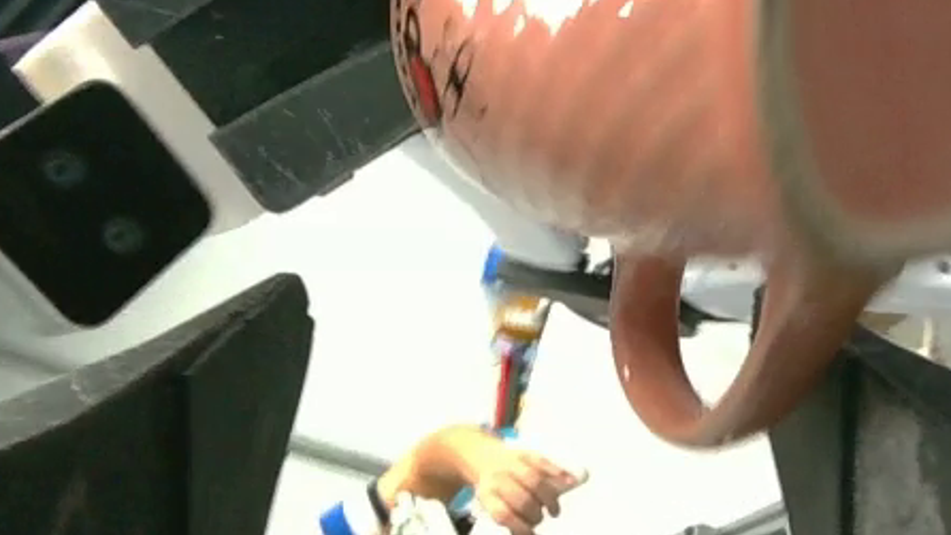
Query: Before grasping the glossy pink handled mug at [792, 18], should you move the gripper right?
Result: Yes.
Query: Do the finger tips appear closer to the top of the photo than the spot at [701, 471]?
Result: Yes.
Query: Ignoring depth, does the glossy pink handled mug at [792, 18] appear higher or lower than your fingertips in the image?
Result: Higher.
